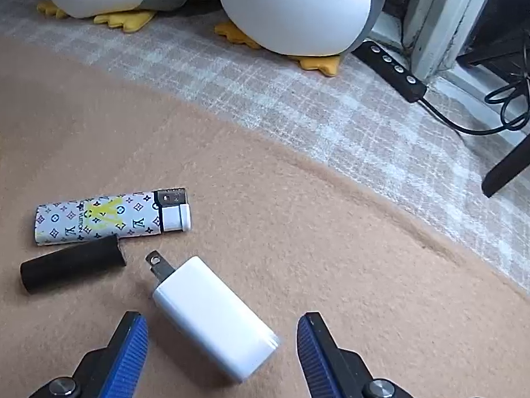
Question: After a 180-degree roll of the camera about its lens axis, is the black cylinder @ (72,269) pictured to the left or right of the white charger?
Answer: Right

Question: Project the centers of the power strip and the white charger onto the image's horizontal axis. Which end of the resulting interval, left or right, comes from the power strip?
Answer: Right

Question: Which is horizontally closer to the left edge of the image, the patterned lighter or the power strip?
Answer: The patterned lighter

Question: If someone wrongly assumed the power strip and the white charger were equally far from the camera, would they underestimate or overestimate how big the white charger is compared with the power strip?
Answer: Overestimate

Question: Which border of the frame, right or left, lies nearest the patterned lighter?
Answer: Left

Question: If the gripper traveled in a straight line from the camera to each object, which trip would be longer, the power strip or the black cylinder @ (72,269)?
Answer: The power strip

